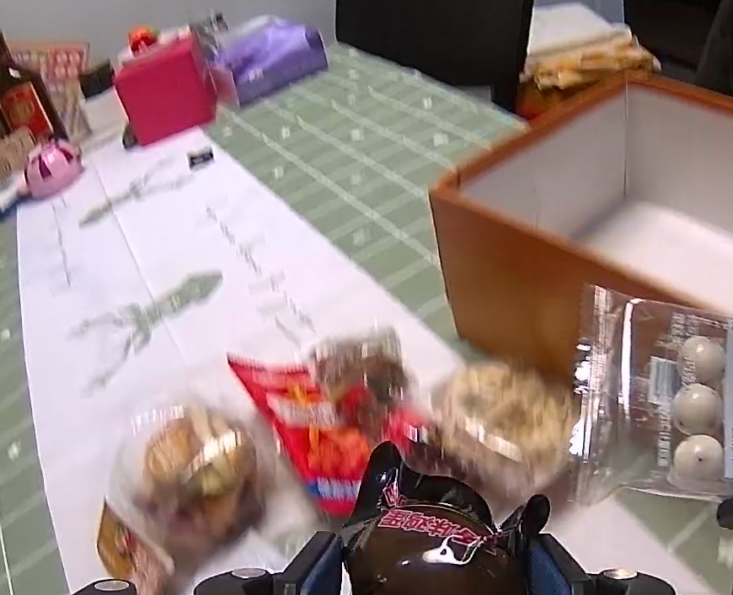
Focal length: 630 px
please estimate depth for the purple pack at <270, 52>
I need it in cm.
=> 84.6 centimeters.
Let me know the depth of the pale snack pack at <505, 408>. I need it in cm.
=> Around 30.9 centimeters.
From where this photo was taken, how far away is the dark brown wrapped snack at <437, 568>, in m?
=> I'd estimate 0.122 meters.
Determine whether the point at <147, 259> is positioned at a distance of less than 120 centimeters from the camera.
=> Yes
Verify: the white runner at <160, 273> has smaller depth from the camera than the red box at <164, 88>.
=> Yes
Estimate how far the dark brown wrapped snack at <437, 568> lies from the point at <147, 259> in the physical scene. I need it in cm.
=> I'd say 53.9 centimeters.
